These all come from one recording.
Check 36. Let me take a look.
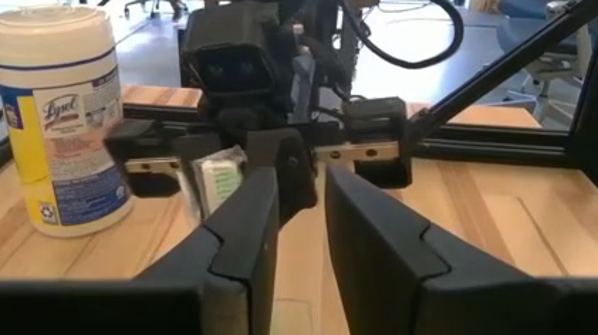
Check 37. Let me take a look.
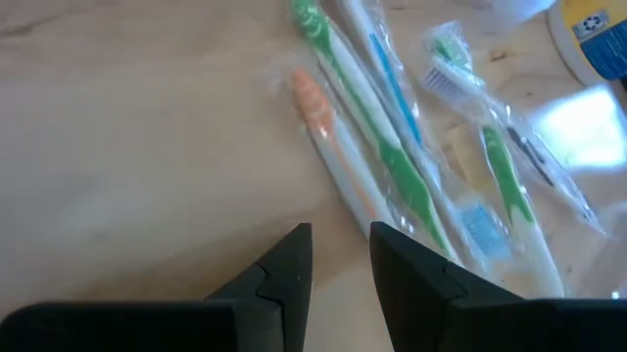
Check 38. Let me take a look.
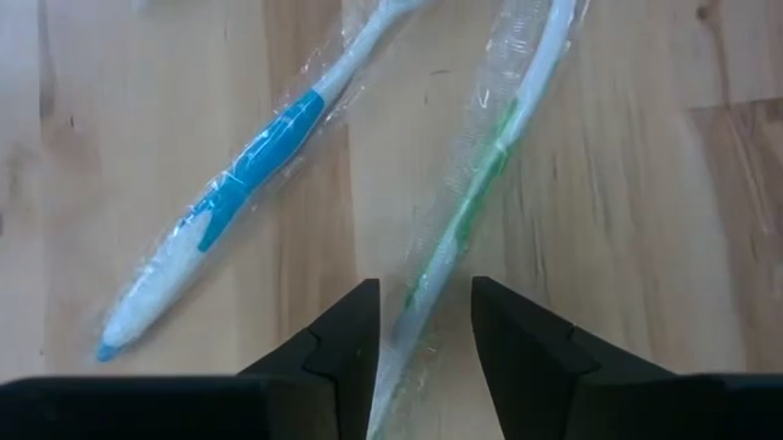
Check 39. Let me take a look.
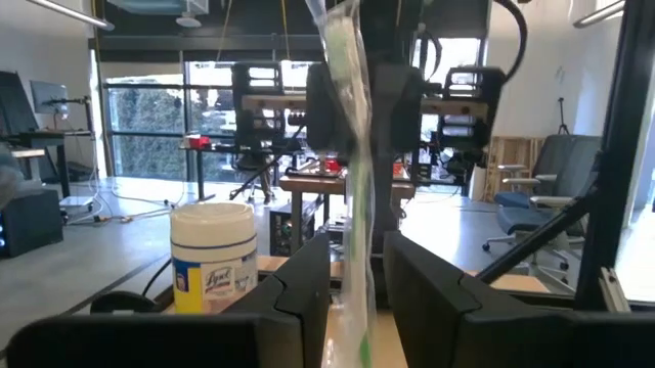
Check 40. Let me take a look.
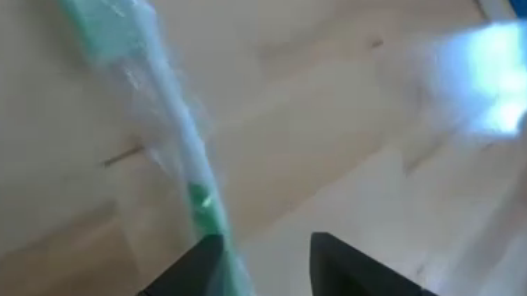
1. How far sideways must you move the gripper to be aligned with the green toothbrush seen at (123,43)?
left 0.037 m
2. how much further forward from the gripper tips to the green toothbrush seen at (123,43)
0.019 m
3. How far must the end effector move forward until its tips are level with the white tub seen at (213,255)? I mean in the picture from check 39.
0.242 m
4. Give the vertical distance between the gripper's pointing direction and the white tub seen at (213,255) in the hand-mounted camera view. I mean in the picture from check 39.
down 0.153 m
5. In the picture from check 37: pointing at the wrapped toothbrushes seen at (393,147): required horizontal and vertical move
right 0.026 m; up 0.019 m
